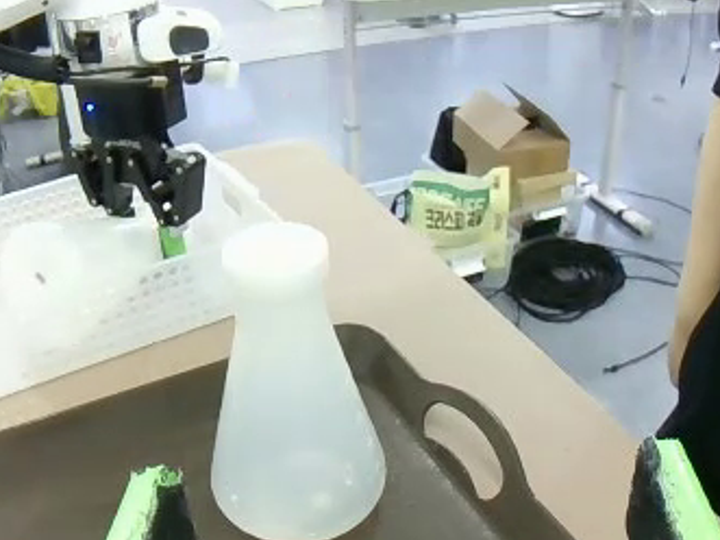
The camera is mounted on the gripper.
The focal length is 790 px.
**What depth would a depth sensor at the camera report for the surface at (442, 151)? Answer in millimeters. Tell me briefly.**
Close to 2390 mm.

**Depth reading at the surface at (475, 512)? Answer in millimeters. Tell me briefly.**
About 443 mm from the camera.

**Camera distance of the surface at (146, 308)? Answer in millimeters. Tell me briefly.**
Maybe 598 mm.

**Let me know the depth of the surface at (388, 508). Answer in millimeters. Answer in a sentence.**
I'd say 450 mm.

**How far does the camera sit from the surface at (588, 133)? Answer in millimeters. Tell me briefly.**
Close to 3204 mm.

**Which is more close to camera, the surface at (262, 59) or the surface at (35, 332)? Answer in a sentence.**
I'd say the surface at (35, 332).

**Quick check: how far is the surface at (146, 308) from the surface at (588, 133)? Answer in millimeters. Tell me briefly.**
Roughly 2902 mm.

